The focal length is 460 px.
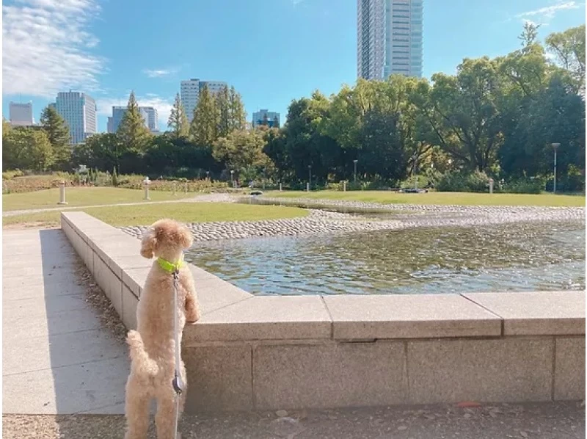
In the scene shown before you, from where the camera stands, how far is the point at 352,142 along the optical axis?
50.2m

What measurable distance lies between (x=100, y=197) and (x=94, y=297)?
2328cm

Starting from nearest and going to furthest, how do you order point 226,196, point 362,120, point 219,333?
1. point 219,333
2. point 226,196
3. point 362,120

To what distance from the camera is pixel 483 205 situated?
21.5m

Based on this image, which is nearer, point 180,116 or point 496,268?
point 496,268

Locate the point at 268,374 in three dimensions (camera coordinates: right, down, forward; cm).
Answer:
(-14, 87, 257)

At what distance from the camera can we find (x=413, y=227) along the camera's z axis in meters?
13.8

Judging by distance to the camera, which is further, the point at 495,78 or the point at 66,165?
the point at 66,165

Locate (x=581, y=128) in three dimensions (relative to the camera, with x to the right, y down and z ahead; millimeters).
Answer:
(23233, -7369, 36781)

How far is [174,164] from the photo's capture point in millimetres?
66500

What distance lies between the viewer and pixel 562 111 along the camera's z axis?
121 feet

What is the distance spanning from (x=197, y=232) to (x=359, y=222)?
19.2ft

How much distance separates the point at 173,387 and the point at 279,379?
0.64 metres

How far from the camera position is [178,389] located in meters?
2.12

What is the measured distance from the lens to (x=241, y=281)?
6930 millimetres

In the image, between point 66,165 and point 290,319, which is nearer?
point 290,319

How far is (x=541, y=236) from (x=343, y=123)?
134 feet

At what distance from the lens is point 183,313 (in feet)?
7.88

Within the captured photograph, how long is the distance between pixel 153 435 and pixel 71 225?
7622 millimetres

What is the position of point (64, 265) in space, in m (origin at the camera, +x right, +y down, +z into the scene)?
(-3.59, 0.72, 7.13)

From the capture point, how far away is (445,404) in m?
2.61

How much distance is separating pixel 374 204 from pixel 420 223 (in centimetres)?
995

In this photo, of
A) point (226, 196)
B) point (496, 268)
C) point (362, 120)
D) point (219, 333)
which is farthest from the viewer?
point (362, 120)
